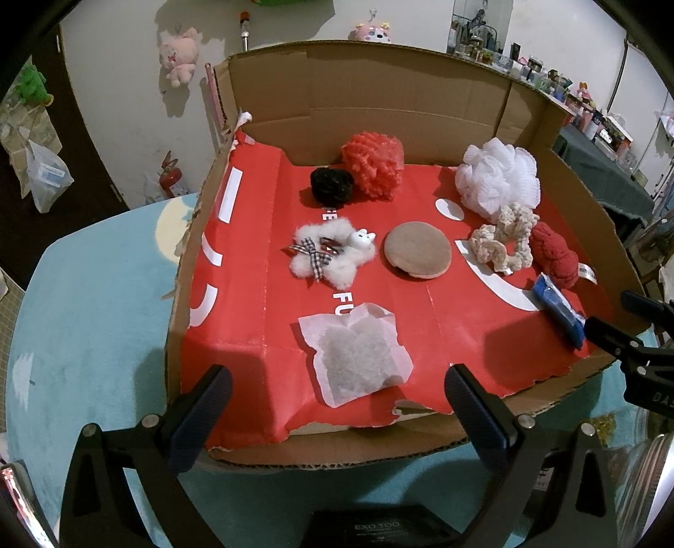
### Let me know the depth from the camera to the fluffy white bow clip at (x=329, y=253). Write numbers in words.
eighteen centimetres

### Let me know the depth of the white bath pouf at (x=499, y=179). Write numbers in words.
eighteen centimetres

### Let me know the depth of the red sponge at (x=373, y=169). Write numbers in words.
nineteen centimetres

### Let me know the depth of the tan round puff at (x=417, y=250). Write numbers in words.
nineteen centimetres

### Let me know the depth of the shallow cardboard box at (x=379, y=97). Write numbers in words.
nineteen centimetres

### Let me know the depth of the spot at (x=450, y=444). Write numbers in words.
ten centimetres

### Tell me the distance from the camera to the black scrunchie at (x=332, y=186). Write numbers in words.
twenty centimetres

